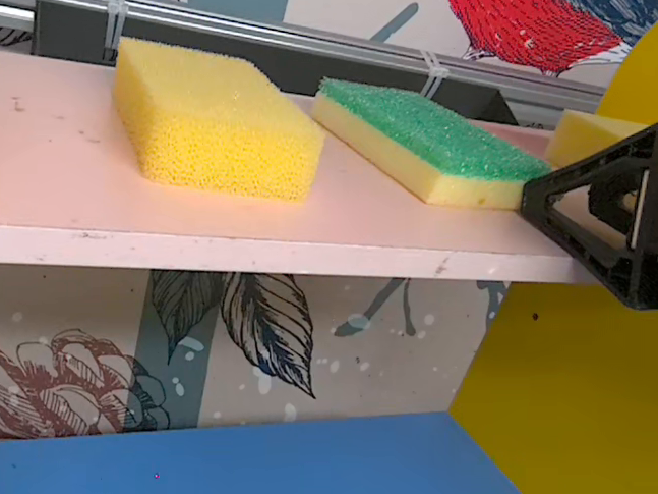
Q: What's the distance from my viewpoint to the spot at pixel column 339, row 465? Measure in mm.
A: It's roughly 576 mm from the lens.
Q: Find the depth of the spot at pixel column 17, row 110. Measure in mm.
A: The depth is 280 mm.
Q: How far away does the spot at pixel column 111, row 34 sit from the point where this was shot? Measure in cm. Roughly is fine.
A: 51 cm.
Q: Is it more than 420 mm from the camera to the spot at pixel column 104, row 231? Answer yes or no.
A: No
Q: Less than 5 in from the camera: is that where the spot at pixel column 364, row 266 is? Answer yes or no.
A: No
